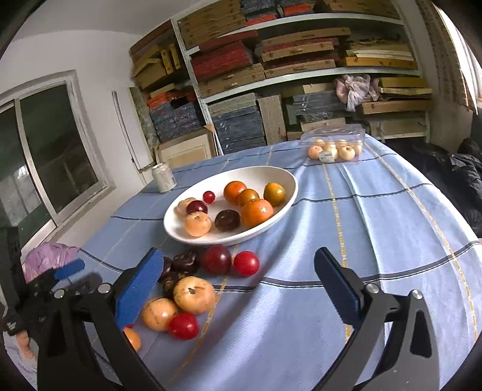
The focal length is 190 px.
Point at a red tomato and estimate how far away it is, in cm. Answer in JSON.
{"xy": [246, 263], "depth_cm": 21.2}
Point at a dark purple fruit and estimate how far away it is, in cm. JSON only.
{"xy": [227, 220], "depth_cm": 29.2}
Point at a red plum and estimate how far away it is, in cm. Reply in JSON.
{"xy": [217, 259], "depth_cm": 21.9}
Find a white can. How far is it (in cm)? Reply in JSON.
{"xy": [163, 177], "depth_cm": 56.7}
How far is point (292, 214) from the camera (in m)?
0.298
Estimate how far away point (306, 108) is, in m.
1.194
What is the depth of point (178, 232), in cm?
31.5
